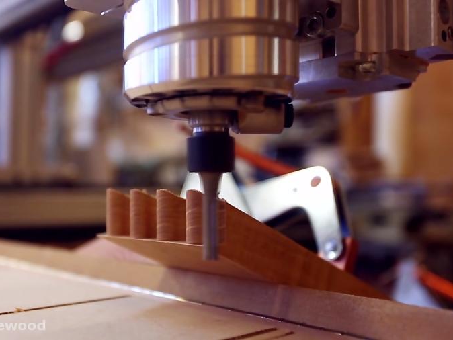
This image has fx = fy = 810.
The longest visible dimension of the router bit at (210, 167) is sixty-four millimetres.
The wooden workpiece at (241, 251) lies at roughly four hundred eighteen millimetres from the camera.
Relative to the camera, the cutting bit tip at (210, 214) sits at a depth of three hundred forty-nine millimetres.
